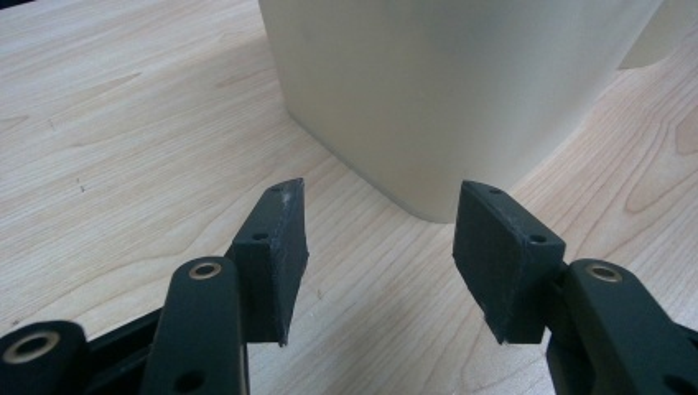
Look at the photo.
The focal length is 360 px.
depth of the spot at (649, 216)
Approximately 16.4 cm

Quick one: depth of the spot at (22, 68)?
Approximately 26.3 cm

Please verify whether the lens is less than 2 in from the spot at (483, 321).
No

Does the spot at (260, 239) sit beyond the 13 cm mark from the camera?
No

